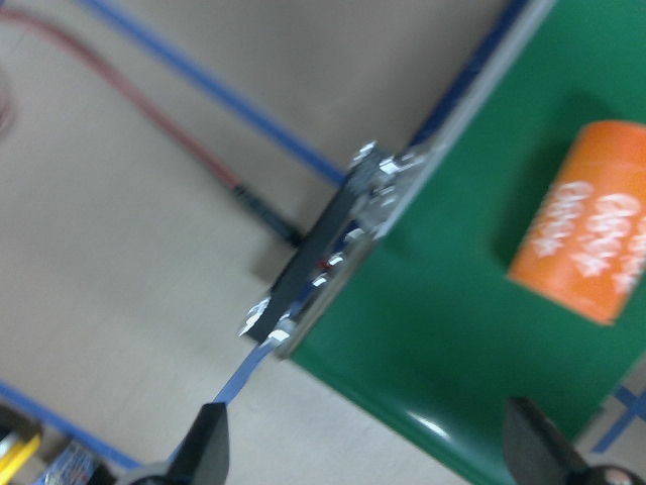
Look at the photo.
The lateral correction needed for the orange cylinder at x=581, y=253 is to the right.
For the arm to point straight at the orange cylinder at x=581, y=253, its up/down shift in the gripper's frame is 0.05 m up.
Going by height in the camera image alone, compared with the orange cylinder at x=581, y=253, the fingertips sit lower.
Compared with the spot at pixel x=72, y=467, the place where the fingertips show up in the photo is higher.
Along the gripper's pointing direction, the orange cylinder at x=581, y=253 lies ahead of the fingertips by 0.06 m.
